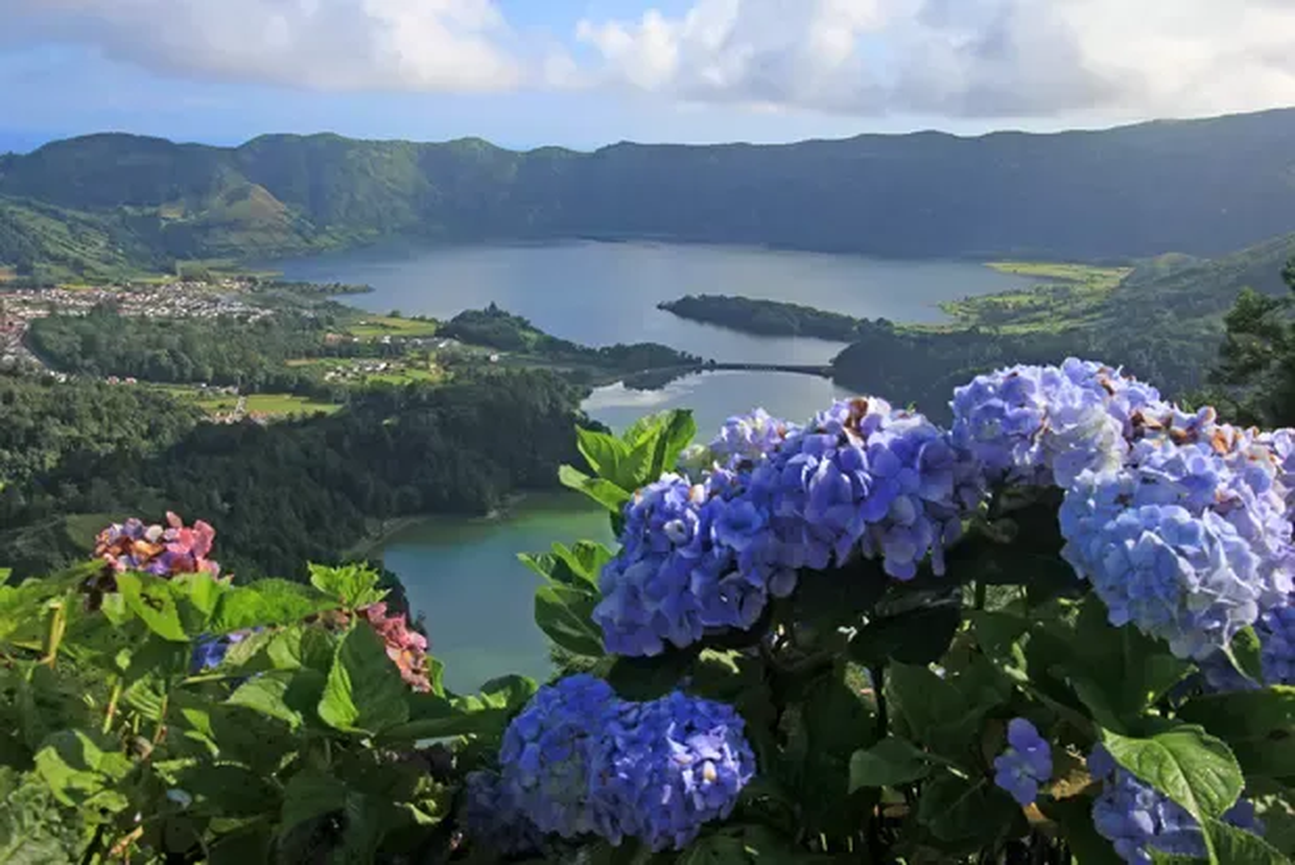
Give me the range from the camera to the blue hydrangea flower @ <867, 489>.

120.4 cm

